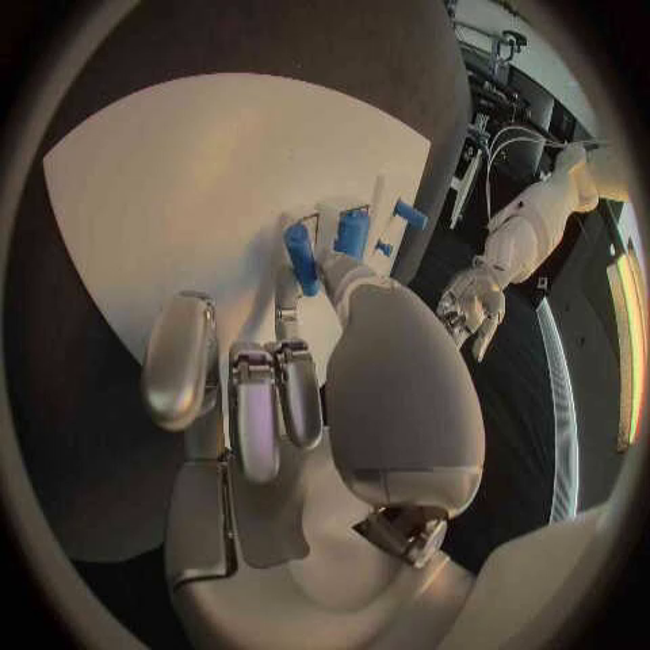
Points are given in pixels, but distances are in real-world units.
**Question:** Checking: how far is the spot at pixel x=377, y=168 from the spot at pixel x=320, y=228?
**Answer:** 96 mm.

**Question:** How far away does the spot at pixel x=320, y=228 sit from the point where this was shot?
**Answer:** 127 mm.

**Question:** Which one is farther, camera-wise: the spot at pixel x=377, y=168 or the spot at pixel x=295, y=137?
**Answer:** The spot at pixel x=377, y=168.

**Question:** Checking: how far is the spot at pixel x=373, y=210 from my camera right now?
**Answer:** 187 mm.

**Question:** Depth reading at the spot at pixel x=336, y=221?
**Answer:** 131 mm.

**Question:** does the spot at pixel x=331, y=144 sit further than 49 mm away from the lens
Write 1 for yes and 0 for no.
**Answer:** 1

